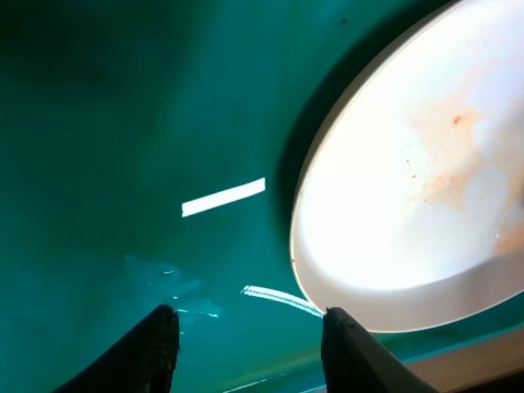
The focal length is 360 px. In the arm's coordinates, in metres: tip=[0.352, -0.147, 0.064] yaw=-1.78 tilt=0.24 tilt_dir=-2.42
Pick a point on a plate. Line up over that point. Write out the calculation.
Plate: at (453, 121)
Going straight down, the gripper lands at: (218, 190)
Gap right in the picture ≈ 0.100 m
Gap up in the picture ≈ 0.025 m
Picture right, in the arm's axes = (cos(yaw), sin(yaw)) = (cos(-1.78), sin(-1.78)) = (-0.208, -0.978)
Picture up, in the arm's axes = (-sin(yaw), cos(yaw)) = (0.978, -0.208)
Move = gap right × picture right + gap up × picture up = 0.100 × (-0.208, -0.978) + 0.025 × (0.978, -0.208) = (0.004, -0.103) m
New position = tip + move = (0.352, -0.147) + (0.004, -0.103) = (0.356, -0.250) m
Distance to move = √(0.004² + (-0.103)²) = 0.103 m
Lined up before moving (within 0.02 m)? 0.103 ≥ 0.02, so no
